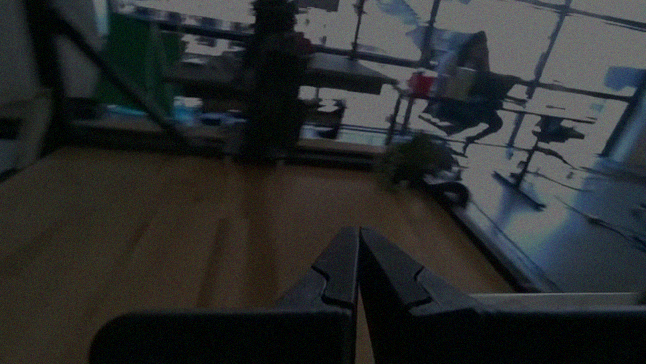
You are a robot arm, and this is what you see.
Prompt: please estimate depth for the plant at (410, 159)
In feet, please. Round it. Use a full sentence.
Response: Relative to the camera, the plant at (410, 159) sits at a depth of 2 feet.

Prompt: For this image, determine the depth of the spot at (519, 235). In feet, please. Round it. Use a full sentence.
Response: The spot at (519, 235) is at a depth of 8 feet.

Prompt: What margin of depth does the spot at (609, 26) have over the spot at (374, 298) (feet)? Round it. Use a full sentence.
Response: The spot at (609, 26) sits deeper in the scene than the spot at (374, 298), by 12 feet.

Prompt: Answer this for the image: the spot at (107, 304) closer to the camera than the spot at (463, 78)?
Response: yes

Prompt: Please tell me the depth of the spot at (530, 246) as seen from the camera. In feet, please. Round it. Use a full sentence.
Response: Seen from the camera, the spot at (530, 246) lies at a depth of 8 feet.

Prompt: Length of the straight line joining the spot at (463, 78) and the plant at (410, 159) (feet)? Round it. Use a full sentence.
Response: A straight line from the spot at (463, 78) to the plant at (410, 159) would be 7 feet long.

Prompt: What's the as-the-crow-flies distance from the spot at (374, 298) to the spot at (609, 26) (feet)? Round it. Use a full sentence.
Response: The spot at (609, 26) lies at a distance from the spot at (374, 298) of about 17 feet.

